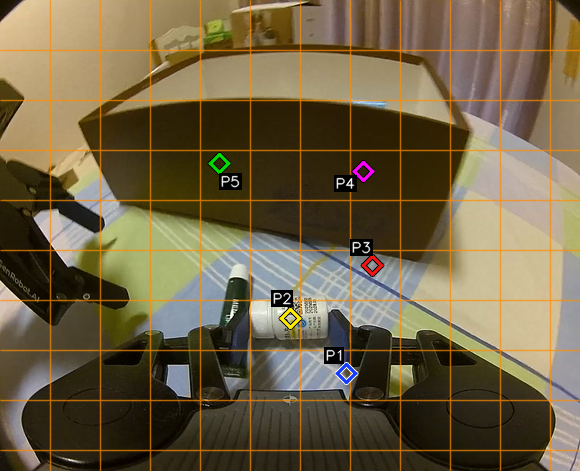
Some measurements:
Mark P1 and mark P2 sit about 2.2 in from each other.
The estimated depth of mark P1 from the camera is 6.0 in.
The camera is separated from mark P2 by 5.4 in.
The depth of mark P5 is 7.3 in.
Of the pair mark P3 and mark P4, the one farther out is mark P3.
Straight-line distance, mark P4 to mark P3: 3.1 in.
